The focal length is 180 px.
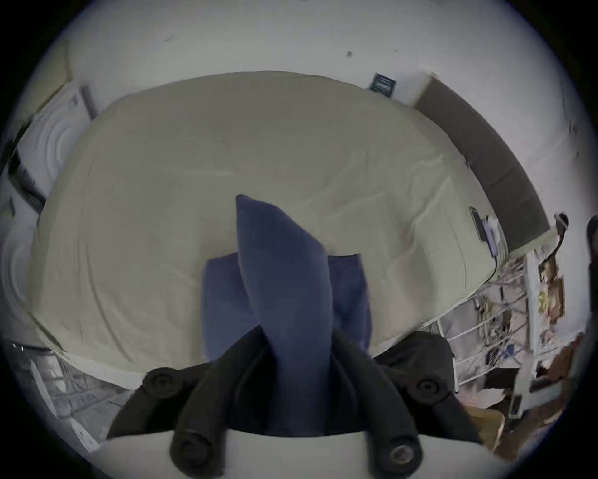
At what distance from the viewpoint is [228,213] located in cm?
24.6

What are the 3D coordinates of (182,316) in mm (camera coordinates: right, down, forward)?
(-148, 97, 180)

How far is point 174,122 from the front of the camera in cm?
31.7

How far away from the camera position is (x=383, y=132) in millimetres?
444

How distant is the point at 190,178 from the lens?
25.8 centimetres

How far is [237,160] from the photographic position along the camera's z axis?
0.947 feet

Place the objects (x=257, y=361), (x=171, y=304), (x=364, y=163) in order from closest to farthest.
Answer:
1. (x=257, y=361)
2. (x=171, y=304)
3. (x=364, y=163)

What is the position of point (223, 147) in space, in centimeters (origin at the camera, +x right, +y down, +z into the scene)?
(-14.9, -18.3, 29.8)

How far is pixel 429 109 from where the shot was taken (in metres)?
0.71

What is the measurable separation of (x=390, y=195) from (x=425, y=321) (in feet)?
0.84

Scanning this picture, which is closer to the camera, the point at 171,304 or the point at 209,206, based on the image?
the point at 171,304

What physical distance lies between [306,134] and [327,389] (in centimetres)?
42.4

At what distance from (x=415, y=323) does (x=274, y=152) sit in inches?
15.86

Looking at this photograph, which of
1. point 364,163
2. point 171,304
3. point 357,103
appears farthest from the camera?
point 357,103

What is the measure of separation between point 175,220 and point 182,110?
1.301ft

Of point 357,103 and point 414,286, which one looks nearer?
point 414,286

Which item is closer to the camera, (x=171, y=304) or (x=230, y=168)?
(x=171, y=304)

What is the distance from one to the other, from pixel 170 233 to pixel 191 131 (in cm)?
26.6

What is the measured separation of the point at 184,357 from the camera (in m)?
0.16

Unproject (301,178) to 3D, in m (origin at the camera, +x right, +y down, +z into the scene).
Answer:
(0.004, -0.108, 0.297)

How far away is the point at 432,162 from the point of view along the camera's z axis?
1.470 ft

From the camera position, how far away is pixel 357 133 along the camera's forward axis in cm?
40.3

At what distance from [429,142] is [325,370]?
2.650ft
